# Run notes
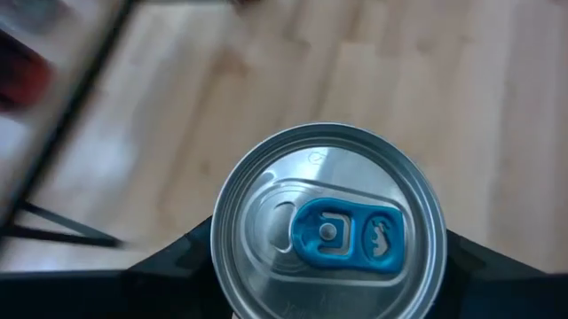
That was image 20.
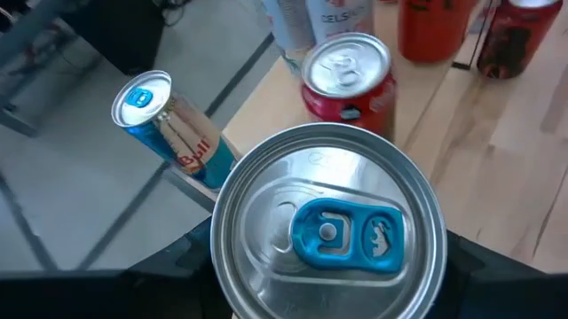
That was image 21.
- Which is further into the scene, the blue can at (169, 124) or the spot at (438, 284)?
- the blue can at (169, 124)
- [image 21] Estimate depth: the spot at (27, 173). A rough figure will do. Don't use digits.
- two thousand one hundred eight millimetres
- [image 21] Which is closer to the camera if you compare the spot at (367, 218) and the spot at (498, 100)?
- the spot at (367, 218)
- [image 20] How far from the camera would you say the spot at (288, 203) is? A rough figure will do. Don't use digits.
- seventy-three millimetres
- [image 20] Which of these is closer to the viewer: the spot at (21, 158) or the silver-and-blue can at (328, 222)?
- the silver-and-blue can at (328, 222)
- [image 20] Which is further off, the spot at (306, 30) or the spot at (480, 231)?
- the spot at (306, 30)
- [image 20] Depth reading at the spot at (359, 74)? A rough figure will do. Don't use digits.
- three hundred forty-two millimetres
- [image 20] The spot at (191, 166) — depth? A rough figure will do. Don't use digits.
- three hundred sixty-seven millimetres
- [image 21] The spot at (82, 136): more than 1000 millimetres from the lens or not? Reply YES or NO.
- YES
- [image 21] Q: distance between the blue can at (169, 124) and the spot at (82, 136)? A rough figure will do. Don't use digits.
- two thousand three hundred sixty-eight millimetres
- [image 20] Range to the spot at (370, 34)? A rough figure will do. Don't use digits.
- three hundred fifty-nine millimetres
